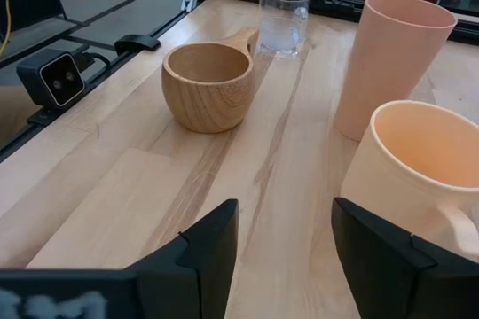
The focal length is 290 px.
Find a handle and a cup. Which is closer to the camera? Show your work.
Handle: at (465, 231), depth ~ 15.2 cm
Cup: at (429, 163), depth ~ 22.7 cm
Compare the depths: 15.2 < 22.7
Closer to the camera: handle
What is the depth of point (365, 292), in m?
0.079
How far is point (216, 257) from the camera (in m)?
0.071
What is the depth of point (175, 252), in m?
0.064
